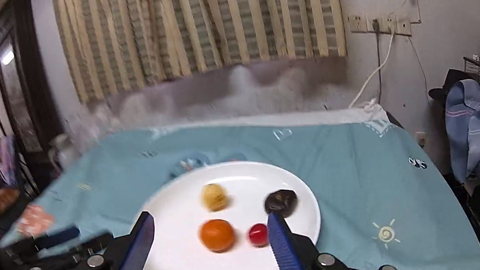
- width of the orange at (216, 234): 4.3 cm
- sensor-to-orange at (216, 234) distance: 26.6 cm
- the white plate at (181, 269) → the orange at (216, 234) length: 6.7 cm
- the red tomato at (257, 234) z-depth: 26.1 cm
